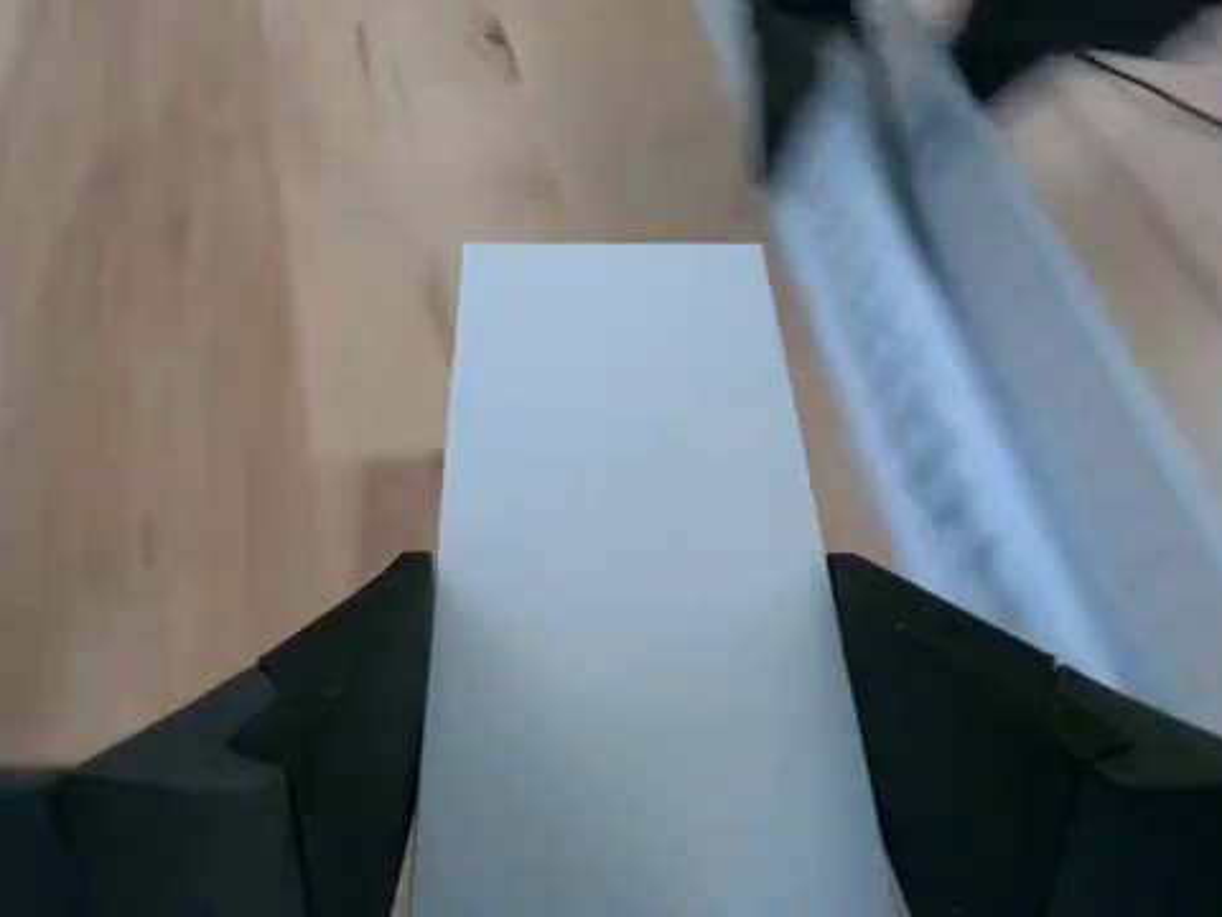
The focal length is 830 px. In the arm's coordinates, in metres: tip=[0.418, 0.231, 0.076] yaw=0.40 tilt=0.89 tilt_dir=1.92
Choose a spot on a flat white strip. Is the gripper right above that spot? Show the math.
Flat white strip: pixel (617, 510)
Spot straight below the gripper: (642, 599)
Offset right in the picture ~ -0.005 m
Offset up in the picture ~ 0.007 m
Picture right, in the arm's axes = (cos(yaw), sin(yaw)) = (cos(0.40), sin(0.40)) = (0.921, 0.389)
Picture up, in the arm's axes = (-sin(yaw), cos(yaw)) = (-0.389, 0.921)
Move = offset right * picture right + offset up * picture up = -0.005 * (0.921, 0.389) + 0.007 * (-0.389, 0.921) = (-0.007, 0.005) m
Target = tip + move = (0.418, 0.231) + (-0.007, 0.005) = (0.411, 0.236) m
Distance to move = sqrt((-0.007)**2 + 0.005**2) = 0.009 m
Lined up (within 0.02 m)? 0.009 < 0.02, so yes
